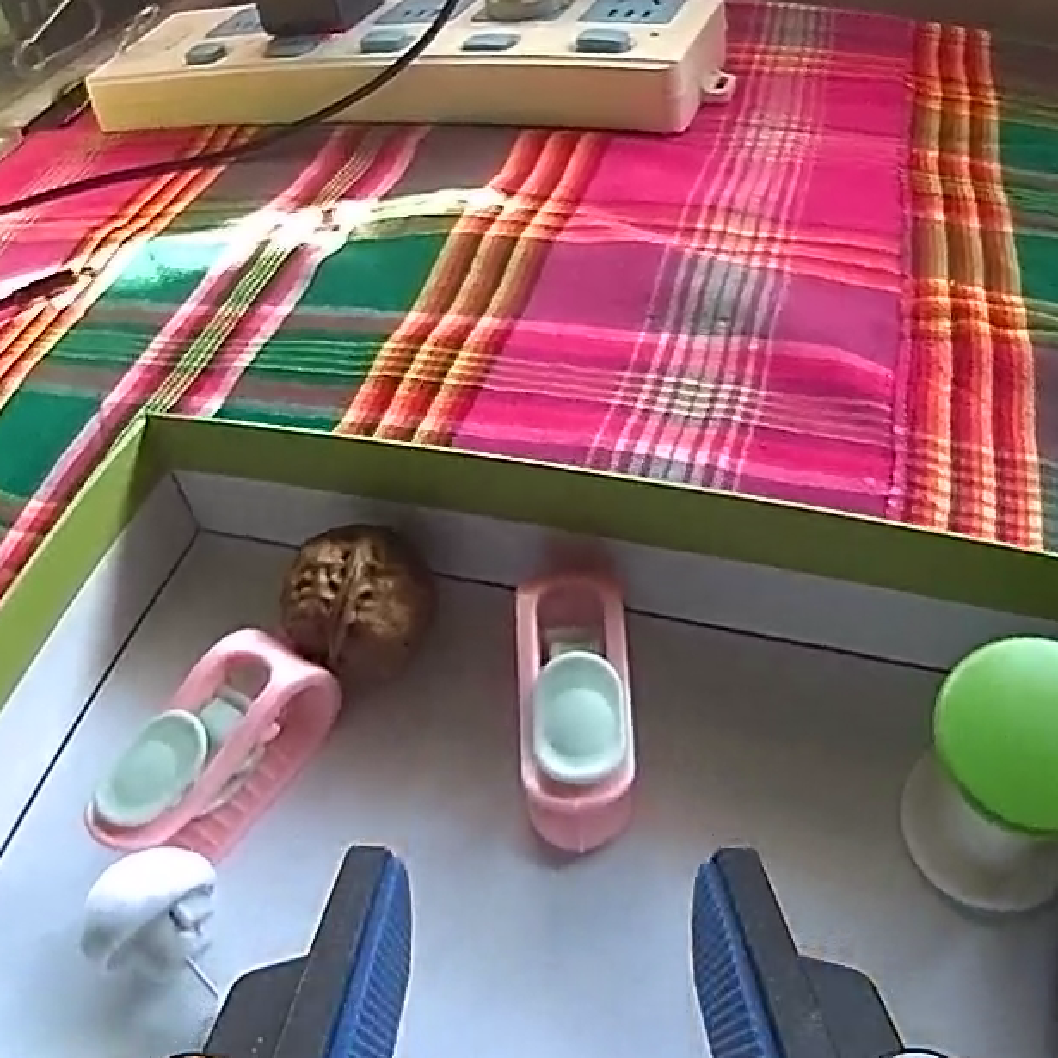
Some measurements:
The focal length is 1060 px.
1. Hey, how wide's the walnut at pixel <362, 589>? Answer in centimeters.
2.7 centimeters
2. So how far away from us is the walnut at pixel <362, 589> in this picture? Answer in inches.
7.1 inches
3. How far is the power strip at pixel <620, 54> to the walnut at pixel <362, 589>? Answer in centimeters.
22.3 centimeters
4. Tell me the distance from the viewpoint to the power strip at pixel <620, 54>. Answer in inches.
12.1 inches
